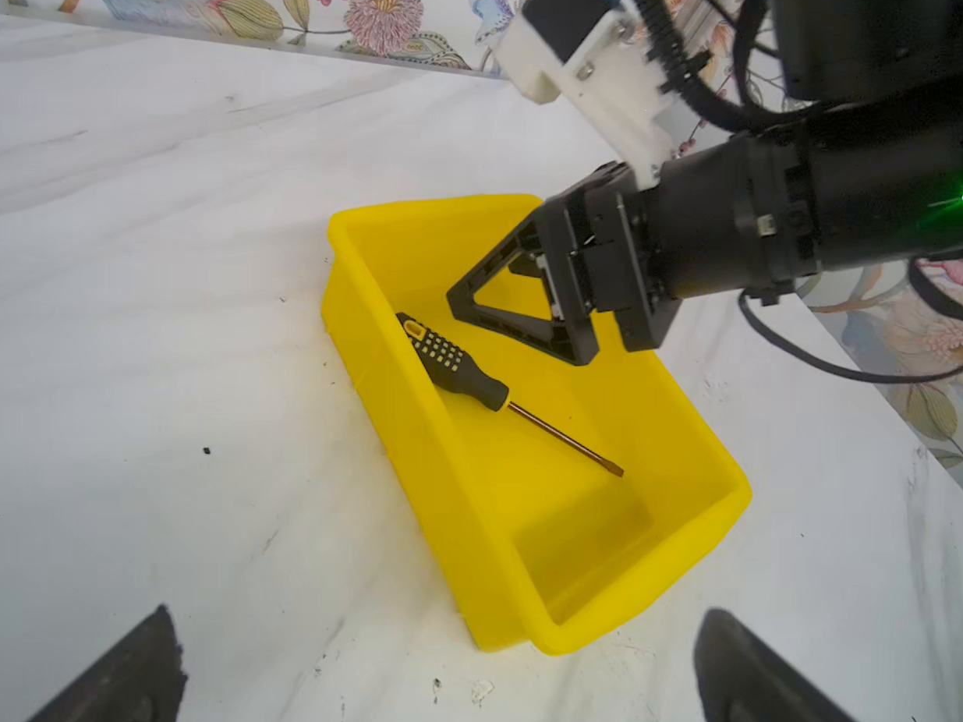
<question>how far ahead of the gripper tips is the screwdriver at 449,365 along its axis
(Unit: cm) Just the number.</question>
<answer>22.0</answer>
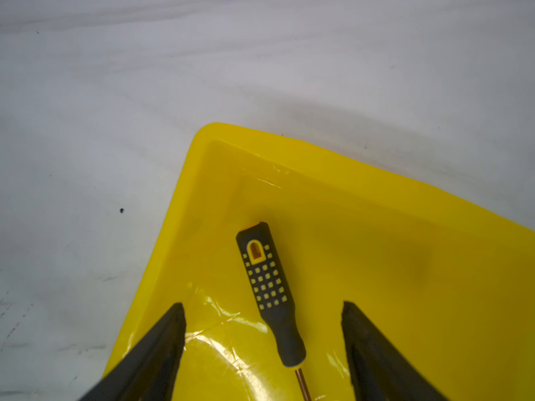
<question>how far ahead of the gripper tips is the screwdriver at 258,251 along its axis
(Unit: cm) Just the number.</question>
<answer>5.6</answer>
